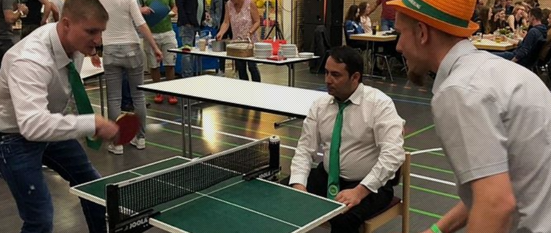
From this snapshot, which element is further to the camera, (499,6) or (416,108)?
(499,6)

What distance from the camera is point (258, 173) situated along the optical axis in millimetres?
3237

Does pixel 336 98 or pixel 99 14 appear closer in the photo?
pixel 99 14

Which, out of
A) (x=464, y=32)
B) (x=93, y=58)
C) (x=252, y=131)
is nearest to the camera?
(x=464, y=32)

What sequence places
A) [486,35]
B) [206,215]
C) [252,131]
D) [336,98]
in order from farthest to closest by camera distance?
1. [486,35]
2. [252,131]
3. [336,98]
4. [206,215]

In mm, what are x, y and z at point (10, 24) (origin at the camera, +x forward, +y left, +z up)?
(7354, 3295, 1136)

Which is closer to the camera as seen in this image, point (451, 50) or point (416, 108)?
point (451, 50)

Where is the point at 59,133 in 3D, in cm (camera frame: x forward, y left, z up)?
(278, 102, -8)

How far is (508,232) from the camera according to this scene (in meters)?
1.58

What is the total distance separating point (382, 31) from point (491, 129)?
12724 millimetres

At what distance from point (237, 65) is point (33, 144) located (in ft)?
21.4

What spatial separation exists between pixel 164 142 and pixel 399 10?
573 cm

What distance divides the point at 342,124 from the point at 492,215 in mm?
2285

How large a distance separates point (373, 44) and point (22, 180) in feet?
32.1

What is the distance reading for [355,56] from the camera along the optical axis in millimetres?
3777

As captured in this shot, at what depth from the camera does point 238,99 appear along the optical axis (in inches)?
202

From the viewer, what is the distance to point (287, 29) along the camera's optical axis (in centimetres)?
1587

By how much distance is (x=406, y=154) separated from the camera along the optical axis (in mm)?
3682

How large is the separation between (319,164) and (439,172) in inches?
89.3

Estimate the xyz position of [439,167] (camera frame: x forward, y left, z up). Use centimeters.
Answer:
(601, -168, -52)

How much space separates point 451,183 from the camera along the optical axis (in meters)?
5.50

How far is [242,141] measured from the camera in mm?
7066

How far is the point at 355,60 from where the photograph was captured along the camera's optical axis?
3.74 metres
